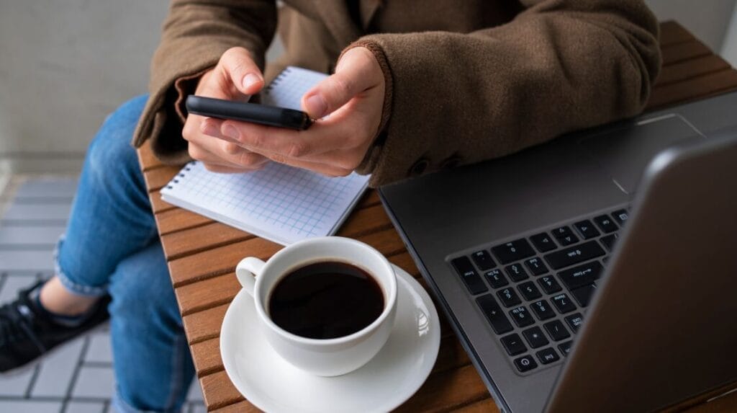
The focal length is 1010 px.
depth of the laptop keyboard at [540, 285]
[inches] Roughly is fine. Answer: In this image, the depth of the laptop keyboard at [540, 285] is roughly 31 in.
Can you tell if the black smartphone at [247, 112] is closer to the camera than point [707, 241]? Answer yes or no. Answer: no
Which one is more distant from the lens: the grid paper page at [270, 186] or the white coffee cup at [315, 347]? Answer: Of the grid paper page at [270, 186] and the white coffee cup at [315, 347], the one sitting further away is the grid paper page.
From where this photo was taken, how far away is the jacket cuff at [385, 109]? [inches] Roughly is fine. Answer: In this image, the depth of the jacket cuff at [385, 109] is roughly 33 in.
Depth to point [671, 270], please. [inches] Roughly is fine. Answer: Measured from the camera, point [671, 270] is 22 in away.
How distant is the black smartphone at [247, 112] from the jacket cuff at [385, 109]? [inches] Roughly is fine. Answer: The distance of the jacket cuff at [385, 109] from the black smartphone at [247, 112] is about 5 in.
